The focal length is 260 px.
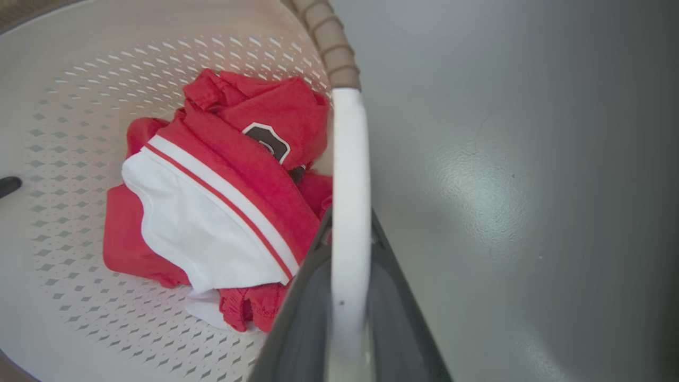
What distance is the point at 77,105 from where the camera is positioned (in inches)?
7.16

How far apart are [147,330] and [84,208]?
11.4cm

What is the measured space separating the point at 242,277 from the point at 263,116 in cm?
11.0

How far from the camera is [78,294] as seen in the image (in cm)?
18.3

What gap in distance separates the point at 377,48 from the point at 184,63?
0.153 meters

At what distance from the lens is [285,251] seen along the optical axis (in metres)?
0.161

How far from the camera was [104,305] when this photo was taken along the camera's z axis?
18.6 centimetres

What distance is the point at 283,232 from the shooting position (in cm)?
16.3

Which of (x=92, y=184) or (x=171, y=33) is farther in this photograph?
(x=92, y=184)

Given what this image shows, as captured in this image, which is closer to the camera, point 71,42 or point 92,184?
point 71,42

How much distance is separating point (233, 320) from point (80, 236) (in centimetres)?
14.7

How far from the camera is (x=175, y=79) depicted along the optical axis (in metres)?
0.195

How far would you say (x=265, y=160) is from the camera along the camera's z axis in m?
0.177

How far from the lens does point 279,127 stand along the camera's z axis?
18.3 cm

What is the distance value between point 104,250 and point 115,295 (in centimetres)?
3.6

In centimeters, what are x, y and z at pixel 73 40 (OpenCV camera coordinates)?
(-15.8, -8.9, 14.5)

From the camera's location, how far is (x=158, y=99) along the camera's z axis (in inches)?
8.24

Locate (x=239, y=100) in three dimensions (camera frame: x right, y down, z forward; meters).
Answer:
(-0.073, -0.065, 0.190)

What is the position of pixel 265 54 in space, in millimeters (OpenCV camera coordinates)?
(-47, -86, 165)

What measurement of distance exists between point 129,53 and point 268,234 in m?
0.151
